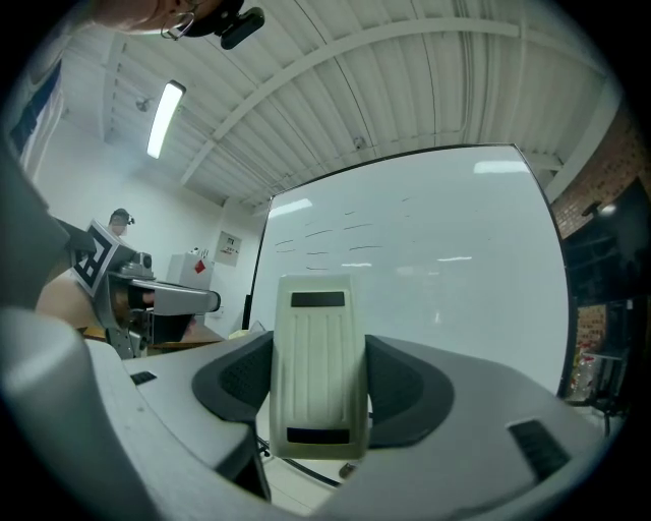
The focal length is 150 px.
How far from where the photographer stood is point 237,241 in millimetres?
2757

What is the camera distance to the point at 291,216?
2.274ft

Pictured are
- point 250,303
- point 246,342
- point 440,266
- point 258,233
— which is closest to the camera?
point 246,342

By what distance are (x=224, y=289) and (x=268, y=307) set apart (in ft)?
8.16

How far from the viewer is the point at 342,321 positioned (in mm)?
83

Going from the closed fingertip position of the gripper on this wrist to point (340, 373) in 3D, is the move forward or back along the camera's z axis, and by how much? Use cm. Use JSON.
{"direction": "back", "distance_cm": 3.2}

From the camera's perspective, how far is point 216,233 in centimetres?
246.6

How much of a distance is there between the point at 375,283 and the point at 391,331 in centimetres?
14.0

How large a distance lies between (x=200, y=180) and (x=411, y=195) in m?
3.11

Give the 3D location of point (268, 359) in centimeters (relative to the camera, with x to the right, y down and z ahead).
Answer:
(-3.4, 5.8, 7.7)

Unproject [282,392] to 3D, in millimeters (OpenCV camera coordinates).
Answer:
(-25, 76, 70)

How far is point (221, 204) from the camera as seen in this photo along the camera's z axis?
2.57m

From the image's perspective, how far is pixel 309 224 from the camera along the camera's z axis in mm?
621

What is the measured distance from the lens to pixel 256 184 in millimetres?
2214

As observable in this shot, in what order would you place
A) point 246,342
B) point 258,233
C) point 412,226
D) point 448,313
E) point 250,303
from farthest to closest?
point 258,233 > point 250,303 > point 412,226 > point 448,313 > point 246,342

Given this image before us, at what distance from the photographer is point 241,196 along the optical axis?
2.54 m

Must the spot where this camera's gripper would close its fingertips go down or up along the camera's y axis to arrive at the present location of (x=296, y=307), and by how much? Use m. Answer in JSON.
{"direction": "up", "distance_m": 0.024}

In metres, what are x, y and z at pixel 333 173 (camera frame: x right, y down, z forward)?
(0.032, -0.388, 0.640)

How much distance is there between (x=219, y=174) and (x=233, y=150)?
0.63 metres

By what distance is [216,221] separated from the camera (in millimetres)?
2490

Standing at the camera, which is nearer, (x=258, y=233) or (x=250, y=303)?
(x=250, y=303)

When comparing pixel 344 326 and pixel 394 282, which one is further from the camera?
pixel 394 282

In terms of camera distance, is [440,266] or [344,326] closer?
[344,326]

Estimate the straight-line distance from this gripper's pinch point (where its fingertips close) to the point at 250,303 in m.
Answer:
0.69

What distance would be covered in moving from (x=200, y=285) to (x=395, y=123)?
3.15m

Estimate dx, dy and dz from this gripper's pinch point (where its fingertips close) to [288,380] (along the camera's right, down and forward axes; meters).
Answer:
(-0.014, 0.016, -0.033)

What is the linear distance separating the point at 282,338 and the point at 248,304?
2.359 ft
